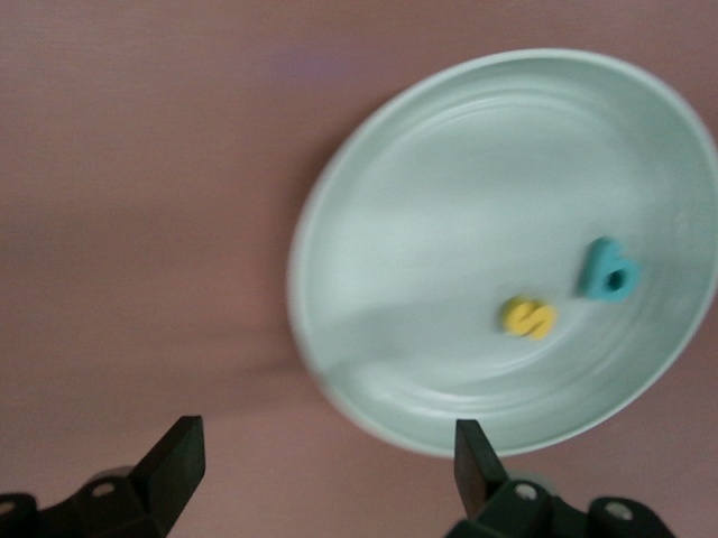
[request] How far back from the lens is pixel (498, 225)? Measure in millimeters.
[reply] Its depth is about 206 mm.
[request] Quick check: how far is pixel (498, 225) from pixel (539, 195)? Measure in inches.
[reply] About 0.9 in, straight-line.
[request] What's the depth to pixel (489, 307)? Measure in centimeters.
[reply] Around 22.2 cm.
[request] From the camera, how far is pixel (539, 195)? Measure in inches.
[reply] About 7.9 in.
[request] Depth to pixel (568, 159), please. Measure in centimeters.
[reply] Approximately 19.6 cm.
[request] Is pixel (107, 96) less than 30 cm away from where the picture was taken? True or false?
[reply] true
